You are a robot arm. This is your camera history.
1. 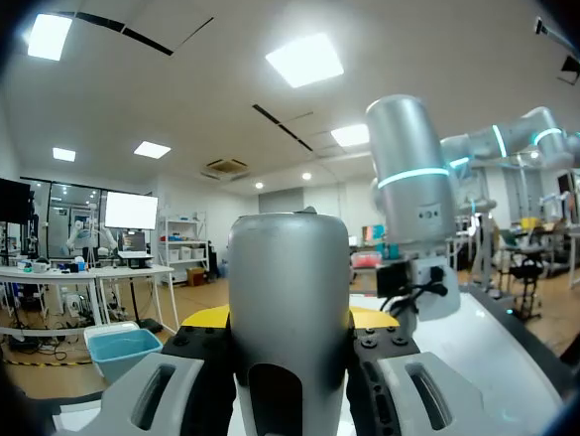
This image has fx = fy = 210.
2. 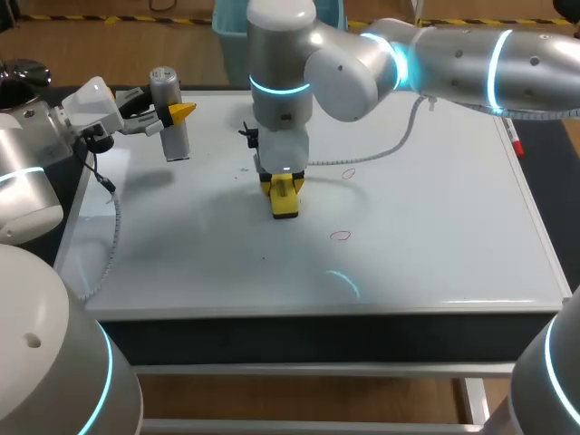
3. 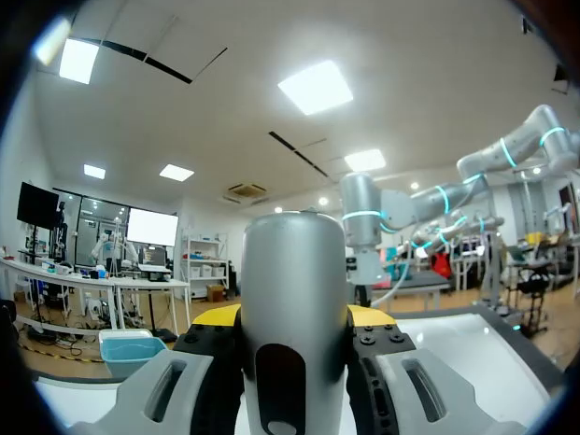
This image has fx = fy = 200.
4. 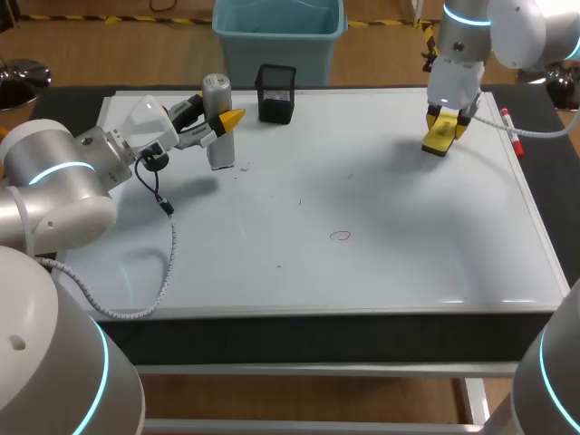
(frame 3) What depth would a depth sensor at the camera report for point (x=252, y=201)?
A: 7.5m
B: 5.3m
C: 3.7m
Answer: B
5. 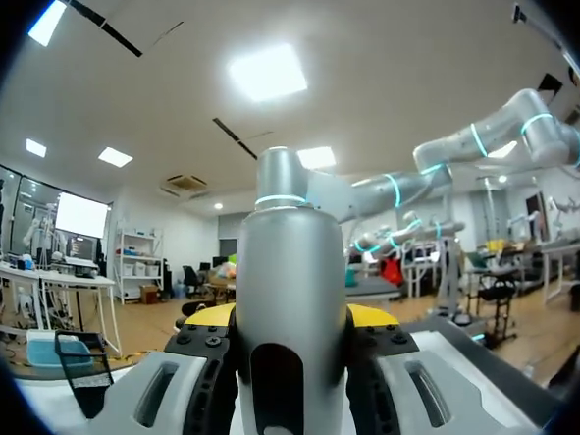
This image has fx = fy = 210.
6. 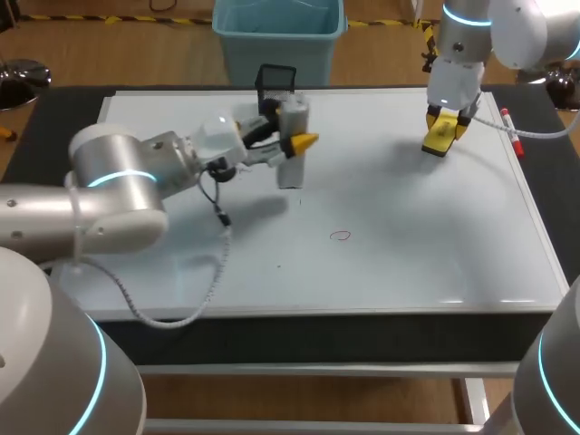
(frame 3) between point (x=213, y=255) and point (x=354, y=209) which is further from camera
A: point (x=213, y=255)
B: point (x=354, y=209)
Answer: A
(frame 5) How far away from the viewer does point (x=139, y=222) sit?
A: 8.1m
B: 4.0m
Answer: B
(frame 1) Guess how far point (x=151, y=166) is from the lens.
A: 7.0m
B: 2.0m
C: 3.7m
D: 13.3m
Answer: C
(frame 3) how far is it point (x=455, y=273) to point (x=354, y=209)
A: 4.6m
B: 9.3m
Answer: A
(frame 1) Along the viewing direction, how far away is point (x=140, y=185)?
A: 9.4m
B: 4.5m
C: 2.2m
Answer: B
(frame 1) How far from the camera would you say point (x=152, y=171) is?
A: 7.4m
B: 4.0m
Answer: B
